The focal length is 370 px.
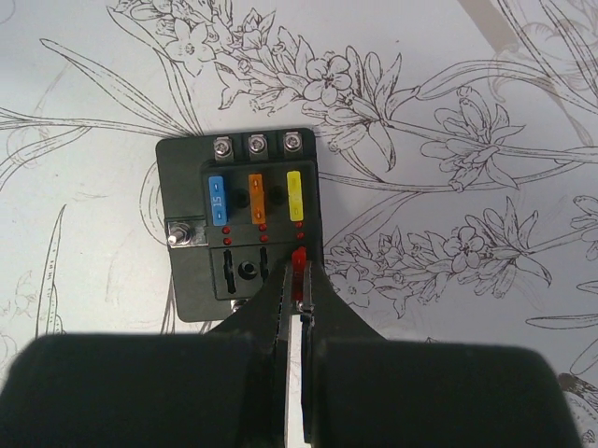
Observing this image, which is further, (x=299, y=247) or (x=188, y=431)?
(x=299, y=247)

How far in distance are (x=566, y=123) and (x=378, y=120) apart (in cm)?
8.7

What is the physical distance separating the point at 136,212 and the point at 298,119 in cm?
8.6

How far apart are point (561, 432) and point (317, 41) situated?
16.3 centimetres

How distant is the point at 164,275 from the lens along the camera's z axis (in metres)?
0.175

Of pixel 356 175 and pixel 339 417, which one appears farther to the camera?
pixel 356 175

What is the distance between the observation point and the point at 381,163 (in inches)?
6.62

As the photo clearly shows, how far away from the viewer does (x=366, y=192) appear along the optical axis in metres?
0.170

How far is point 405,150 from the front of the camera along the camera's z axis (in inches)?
6.59

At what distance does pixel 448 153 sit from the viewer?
16.8 cm

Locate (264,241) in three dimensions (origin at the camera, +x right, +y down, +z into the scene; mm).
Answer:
(-16, 7, 158)

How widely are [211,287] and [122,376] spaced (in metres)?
0.141

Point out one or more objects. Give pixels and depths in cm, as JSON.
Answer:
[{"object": "small red fuse", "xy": [299, 262], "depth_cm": 13.9}, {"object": "fuse box", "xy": [244, 225], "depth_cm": 15.7}]

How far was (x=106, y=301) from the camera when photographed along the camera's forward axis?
0.581ft

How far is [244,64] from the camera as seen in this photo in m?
0.161

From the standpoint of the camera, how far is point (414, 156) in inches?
6.60

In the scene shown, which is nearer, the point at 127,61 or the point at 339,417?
the point at 339,417

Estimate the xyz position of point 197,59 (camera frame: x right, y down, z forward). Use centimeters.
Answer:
(-4.6, -7.3, 16.0)
